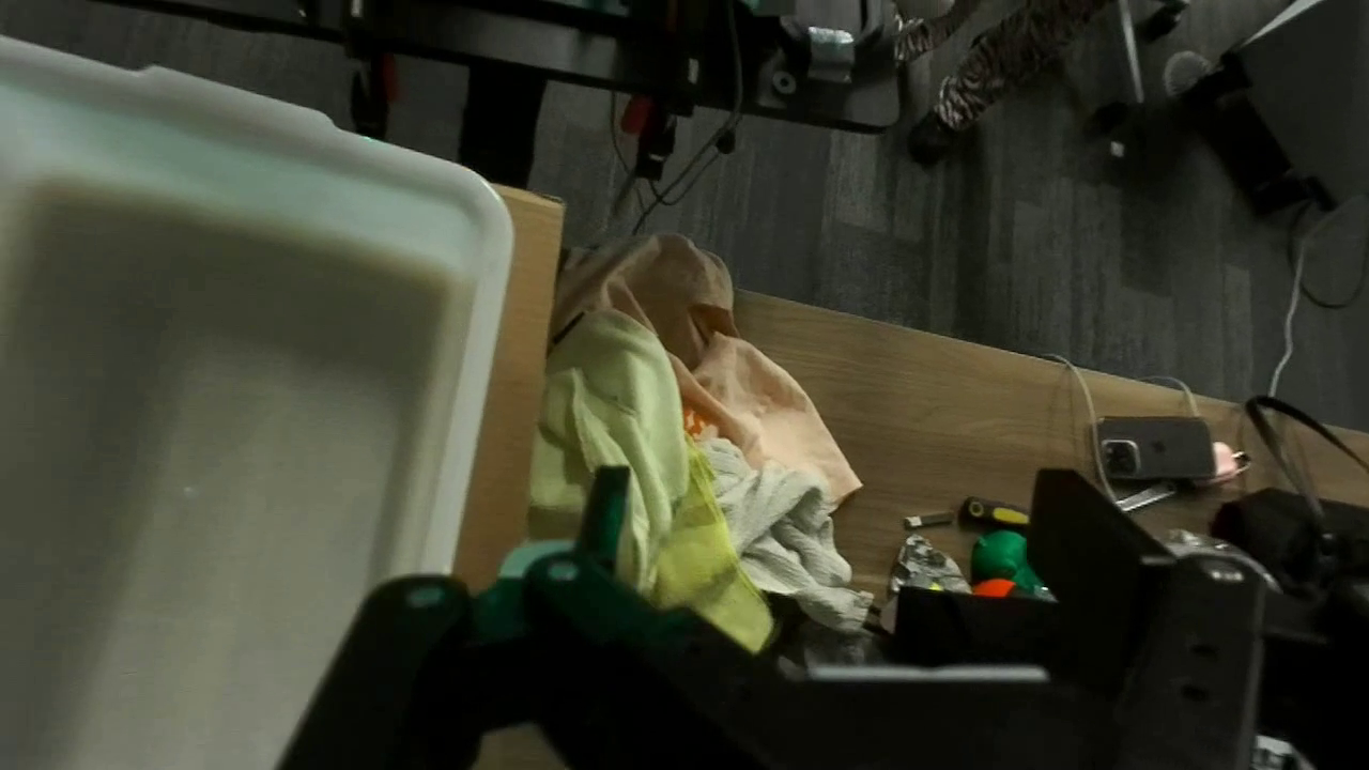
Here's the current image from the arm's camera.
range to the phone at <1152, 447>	94 cm.
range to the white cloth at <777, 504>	72 cm.
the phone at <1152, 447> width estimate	8 cm.
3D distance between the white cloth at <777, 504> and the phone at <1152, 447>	53 cm.
